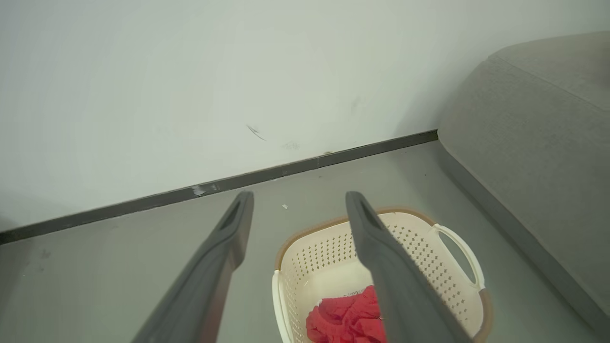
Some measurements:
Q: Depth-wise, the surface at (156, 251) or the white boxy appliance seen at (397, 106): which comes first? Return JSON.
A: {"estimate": null}
